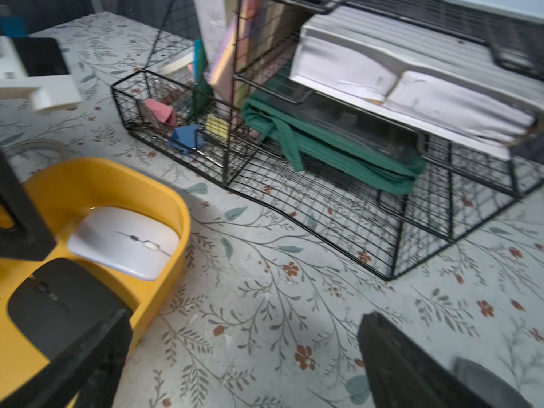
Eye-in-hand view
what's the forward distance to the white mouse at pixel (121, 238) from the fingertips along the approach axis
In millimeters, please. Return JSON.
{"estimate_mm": 127}

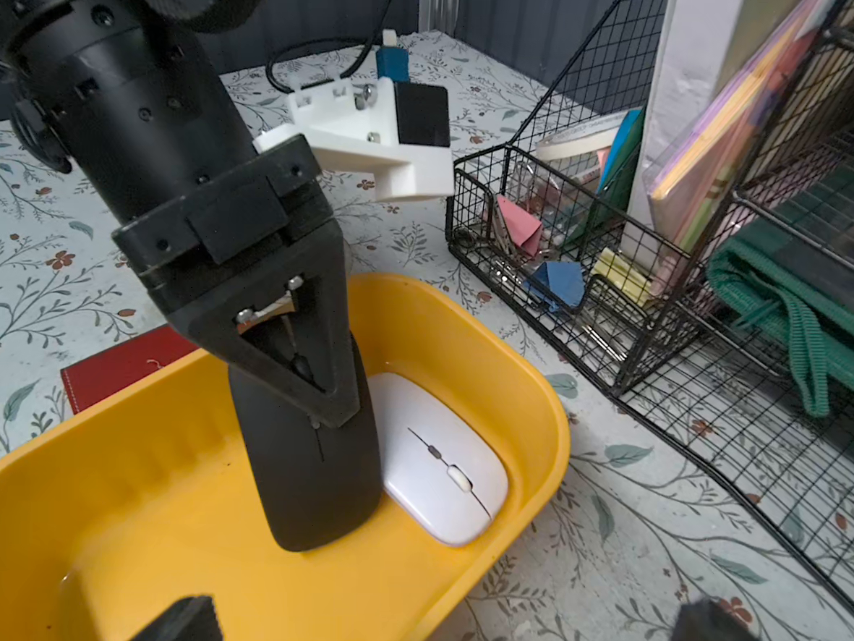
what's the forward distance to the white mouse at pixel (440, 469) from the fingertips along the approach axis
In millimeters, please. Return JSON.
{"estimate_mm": 136}

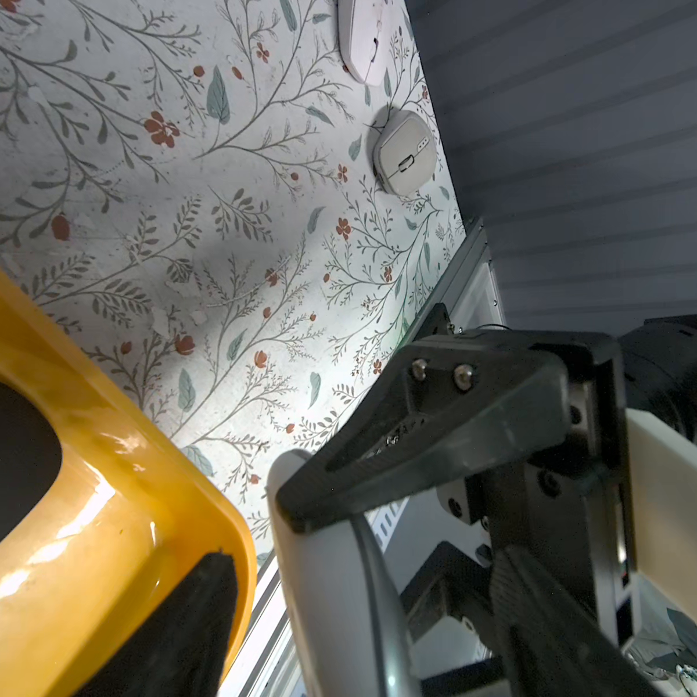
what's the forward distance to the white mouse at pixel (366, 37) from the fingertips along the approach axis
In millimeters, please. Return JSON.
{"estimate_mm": 355}

